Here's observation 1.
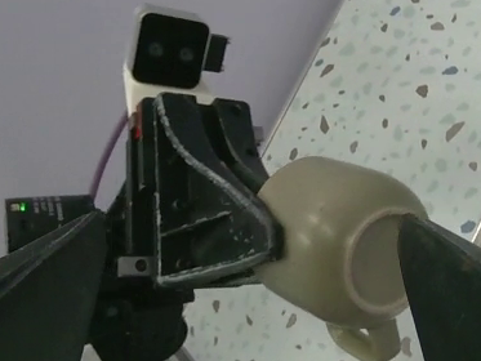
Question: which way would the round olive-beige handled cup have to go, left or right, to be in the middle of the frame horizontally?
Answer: Left.

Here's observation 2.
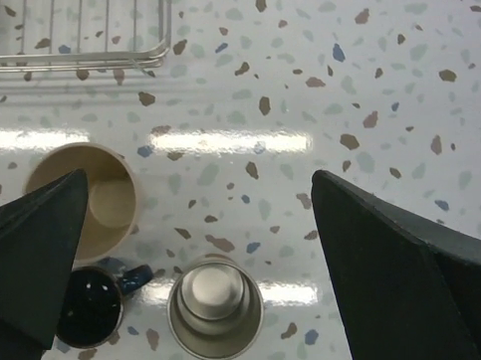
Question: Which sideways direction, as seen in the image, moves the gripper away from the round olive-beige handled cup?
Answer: Right.

